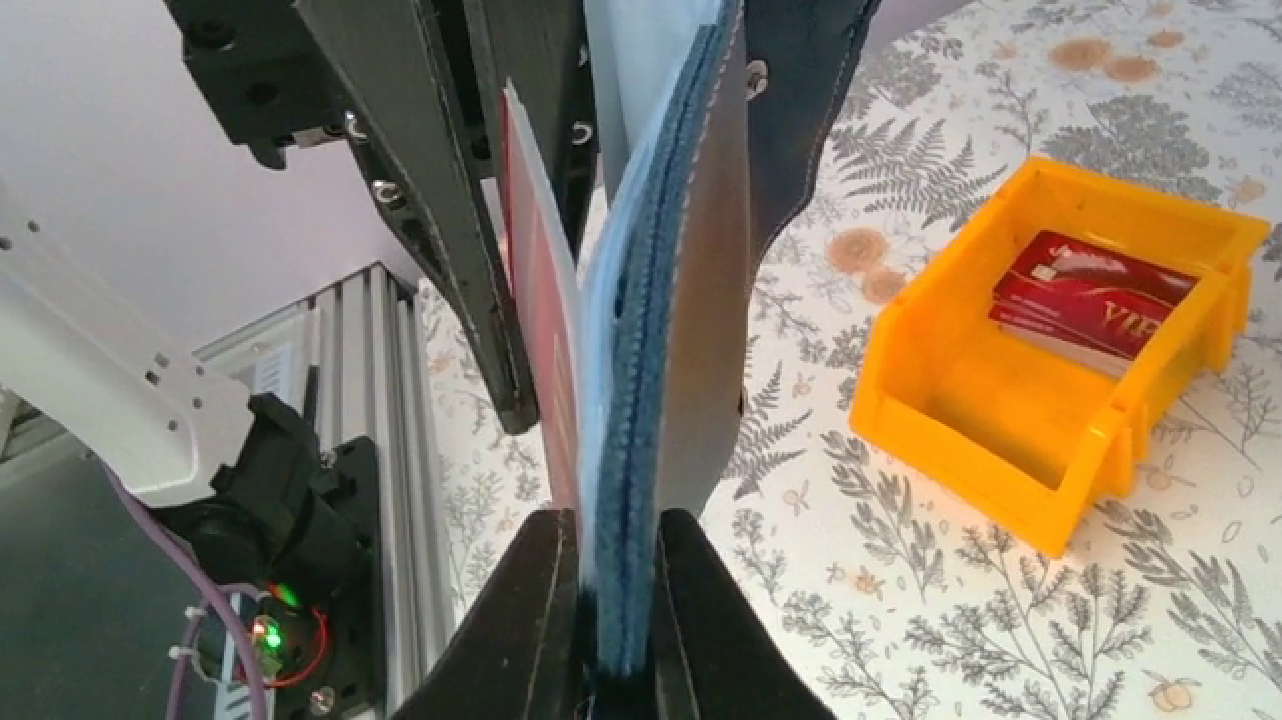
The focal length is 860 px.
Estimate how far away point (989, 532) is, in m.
0.42
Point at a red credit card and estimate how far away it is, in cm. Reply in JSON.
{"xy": [1094, 298], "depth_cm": 44.7}
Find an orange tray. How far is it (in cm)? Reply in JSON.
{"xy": [1013, 423], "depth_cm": 45.3}
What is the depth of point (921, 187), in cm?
60.1
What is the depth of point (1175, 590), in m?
0.37
